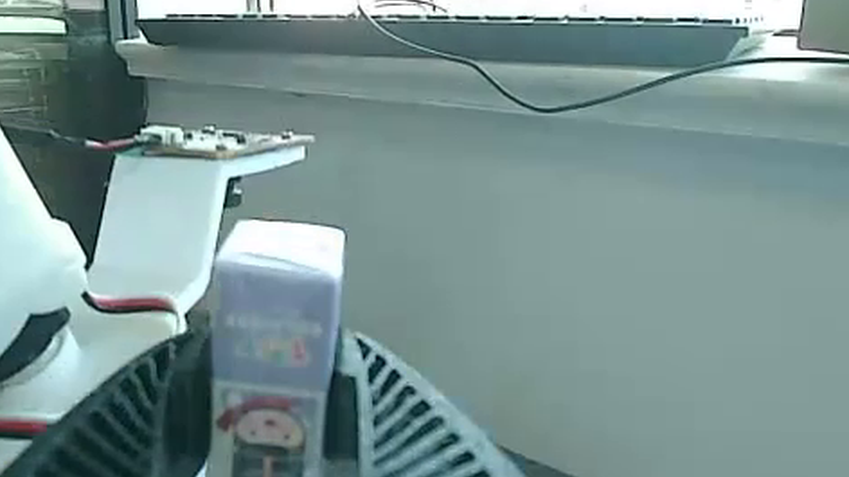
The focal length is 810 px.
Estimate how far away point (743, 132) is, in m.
0.395
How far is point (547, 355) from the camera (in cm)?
51.8
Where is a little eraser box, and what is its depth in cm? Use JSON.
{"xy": [276, 301], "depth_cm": 11.0}
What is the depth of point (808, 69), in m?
0.377
